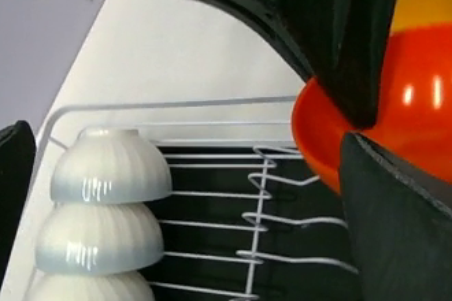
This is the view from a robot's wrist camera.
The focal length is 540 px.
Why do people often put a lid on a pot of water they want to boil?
A lid traps heat, so the water boils sooner.
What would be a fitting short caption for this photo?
Gripper with orange bowl by stacked white bowls
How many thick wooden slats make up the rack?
None; it's thin pale wire
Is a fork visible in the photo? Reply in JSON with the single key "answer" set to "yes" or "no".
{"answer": "no"}
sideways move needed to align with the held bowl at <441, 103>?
The left-right offset of the held bowl at <441, 103> with respect to the end effector is 12.1 centimeters right.
